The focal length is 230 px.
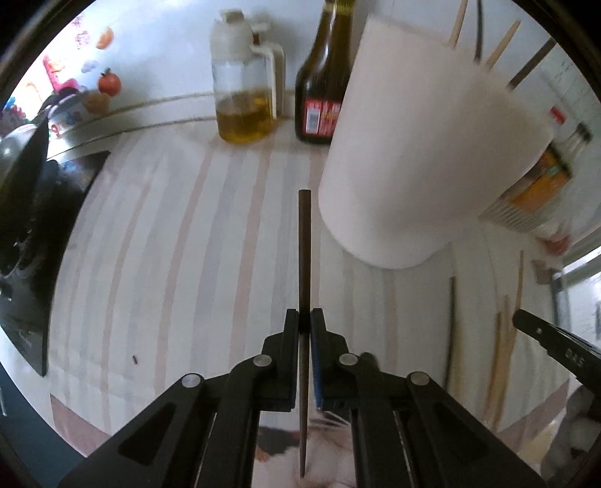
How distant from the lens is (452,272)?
0.769ft

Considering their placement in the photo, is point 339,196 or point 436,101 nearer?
point 436,101

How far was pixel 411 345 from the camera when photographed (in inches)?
7.77

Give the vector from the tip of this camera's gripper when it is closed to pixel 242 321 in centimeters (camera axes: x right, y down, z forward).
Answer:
(-5.5, 2.7, 6.7)

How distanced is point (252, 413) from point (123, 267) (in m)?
0.24

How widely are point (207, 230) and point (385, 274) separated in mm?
193

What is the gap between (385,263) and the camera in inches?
8.61

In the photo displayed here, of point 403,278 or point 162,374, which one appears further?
point 403,278

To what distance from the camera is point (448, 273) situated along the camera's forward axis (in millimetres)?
233

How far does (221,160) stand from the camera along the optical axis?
265 mm

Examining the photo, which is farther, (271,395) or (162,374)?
(162,374)

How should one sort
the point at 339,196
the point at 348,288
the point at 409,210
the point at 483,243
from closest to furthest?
1. the point at 409,210
2. the point at 339,196
3. the point at 348,288
4. the point at 483,243

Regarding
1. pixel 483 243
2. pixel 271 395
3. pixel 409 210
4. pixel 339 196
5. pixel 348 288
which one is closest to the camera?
pixel 271 395

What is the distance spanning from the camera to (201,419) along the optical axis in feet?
0.17

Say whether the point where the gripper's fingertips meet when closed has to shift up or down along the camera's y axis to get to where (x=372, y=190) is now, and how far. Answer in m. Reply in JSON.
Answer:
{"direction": "up", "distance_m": 0.080}

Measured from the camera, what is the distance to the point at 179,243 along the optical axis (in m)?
0.22

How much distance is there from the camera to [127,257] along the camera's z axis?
0.675 ft

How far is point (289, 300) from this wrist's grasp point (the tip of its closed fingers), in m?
0.08

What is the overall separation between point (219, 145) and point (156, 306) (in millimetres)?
221

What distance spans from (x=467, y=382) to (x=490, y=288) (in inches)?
5.04

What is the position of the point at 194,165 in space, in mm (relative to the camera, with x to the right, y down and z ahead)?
(-142, -116, 260)

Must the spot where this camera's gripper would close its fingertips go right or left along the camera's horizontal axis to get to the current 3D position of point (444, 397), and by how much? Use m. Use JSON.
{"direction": "right", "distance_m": 0.046}

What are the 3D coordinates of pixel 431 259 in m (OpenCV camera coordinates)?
(0.150, 0.007, 0.238)

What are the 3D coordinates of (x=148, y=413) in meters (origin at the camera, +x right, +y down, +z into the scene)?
(-0.047, 0.049, 0.045)

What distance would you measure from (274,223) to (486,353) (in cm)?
29.8

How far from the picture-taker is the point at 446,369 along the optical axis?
0.19 meters

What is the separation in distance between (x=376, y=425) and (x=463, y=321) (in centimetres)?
23.5
